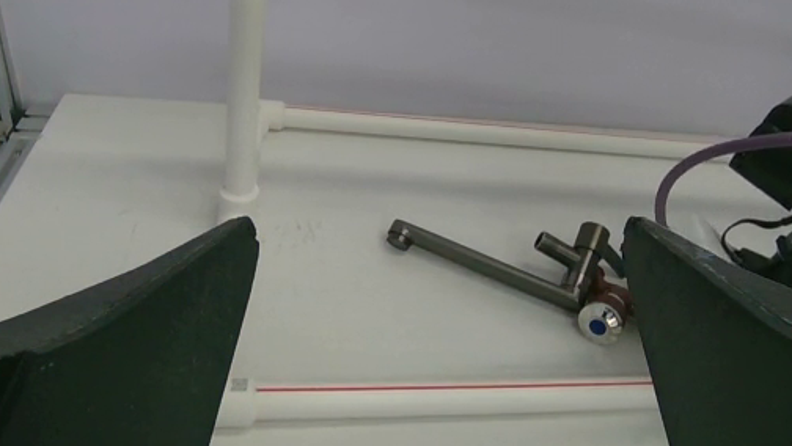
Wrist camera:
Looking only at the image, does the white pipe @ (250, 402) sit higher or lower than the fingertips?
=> Lower
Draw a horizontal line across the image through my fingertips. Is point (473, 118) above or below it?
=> Above
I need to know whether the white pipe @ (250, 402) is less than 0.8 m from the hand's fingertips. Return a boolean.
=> True
